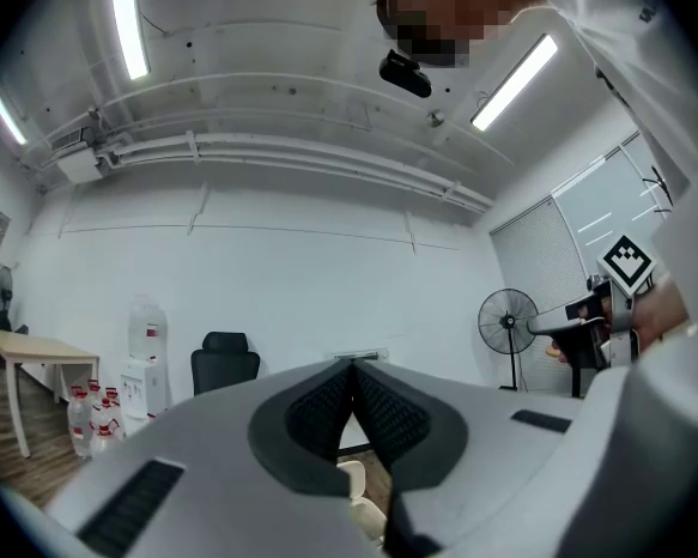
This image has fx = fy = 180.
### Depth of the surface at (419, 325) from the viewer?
1858 mm

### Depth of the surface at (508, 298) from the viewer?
1820 mm

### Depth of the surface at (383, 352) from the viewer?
1179 mm

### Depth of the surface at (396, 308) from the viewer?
1837 mm

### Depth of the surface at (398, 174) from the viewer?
1854 mm

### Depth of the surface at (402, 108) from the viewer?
1800 mm

